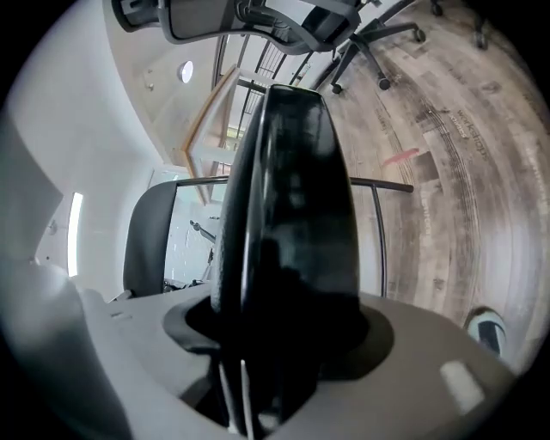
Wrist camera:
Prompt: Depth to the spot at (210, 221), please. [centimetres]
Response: 261 centimeters

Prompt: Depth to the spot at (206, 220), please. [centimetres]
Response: 256 centimeters

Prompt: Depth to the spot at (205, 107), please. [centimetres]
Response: 51 centimeters

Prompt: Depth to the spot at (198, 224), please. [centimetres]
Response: 225 centimeters

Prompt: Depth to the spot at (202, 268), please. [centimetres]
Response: 243 centimeters

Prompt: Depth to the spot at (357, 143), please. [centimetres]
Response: 53 centimeters

